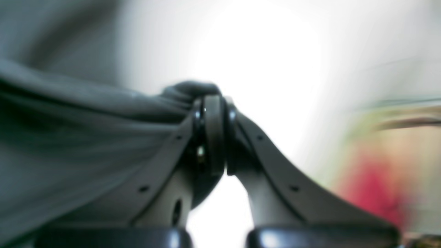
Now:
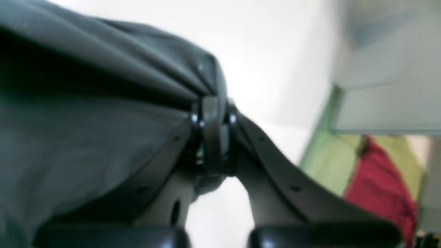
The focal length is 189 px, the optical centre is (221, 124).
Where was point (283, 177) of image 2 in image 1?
on the gripper
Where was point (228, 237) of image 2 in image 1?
hidden
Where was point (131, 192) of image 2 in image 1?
on the gripper
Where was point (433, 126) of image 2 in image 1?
out of view
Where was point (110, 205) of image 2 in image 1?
on the gripper
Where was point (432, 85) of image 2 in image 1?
out of view
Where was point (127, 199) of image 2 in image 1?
on the gripper
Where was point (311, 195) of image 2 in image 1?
on the gripper
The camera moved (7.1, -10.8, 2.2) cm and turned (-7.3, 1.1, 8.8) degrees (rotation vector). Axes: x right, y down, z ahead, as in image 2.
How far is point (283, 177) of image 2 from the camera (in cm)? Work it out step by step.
Match in image 1: it moves with the camera, so can't triangulate
Depth by eye ≈ 6.3 cm
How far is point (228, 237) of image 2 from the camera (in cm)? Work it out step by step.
Match in image 1: hidden, so can't triangulate
Depth by eye ≈ 27.2 cm
